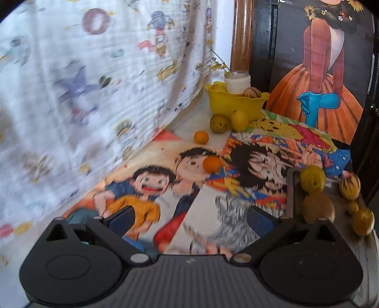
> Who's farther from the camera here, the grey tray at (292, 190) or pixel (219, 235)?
the grey tray at (292, 190)
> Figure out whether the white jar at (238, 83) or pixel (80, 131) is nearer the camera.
pixel (80, 131)
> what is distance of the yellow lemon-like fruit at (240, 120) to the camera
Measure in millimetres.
445 mm
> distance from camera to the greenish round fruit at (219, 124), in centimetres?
43.0 cm
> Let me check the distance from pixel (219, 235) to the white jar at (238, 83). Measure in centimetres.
42.0 cm
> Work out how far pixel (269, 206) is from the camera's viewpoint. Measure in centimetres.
25.4 cm
